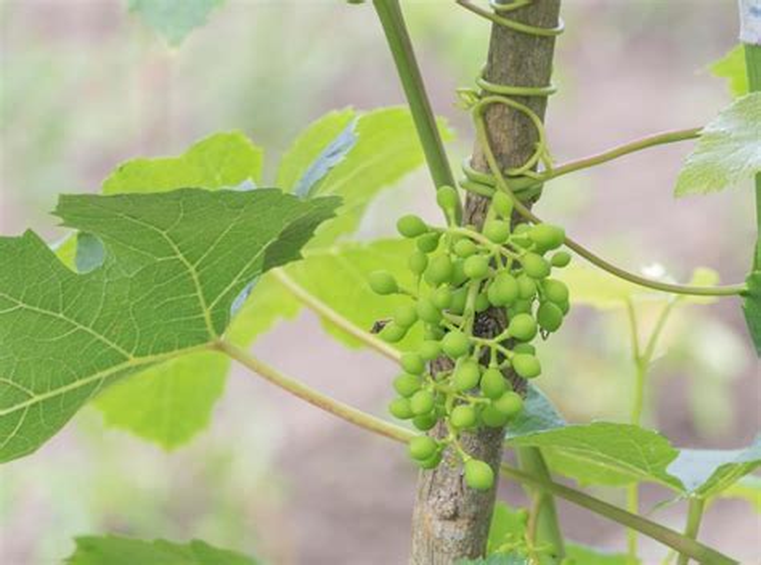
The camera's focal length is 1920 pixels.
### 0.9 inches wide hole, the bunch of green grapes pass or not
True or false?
false

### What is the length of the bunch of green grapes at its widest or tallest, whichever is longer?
3.2 inches

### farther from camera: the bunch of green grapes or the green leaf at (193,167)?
the green leaf

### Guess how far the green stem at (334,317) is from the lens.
27.8 inches

